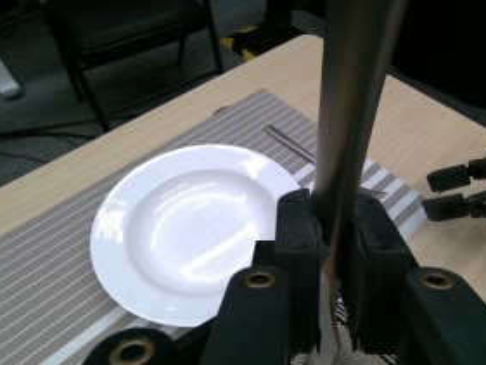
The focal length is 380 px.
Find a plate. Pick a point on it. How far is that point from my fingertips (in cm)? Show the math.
Where the fingertips would meet: pixel (327, 229), depth: about 11.4 cm
Plate: pixel (189, 229), depth: about 39.6 cm
Forward = object depth - fingertip depth = 39.6 - 11.4 = 28.2 cm
Right of the fingertips: about -12.2 cm
Down from the fingertips: about 1.9 cm
Distance = sqrt(forward^2 + right^2 + down^2) = sqrt(28.2^2 + (-12.2)^2 + 1.9^2) = 30.8 cm
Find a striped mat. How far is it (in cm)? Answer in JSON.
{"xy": [16, 291], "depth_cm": 35.3}
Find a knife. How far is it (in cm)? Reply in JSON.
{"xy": [351, 127], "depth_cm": 7.1}
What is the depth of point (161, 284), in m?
0.34
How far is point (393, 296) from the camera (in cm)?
7.9
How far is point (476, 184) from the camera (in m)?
0.47
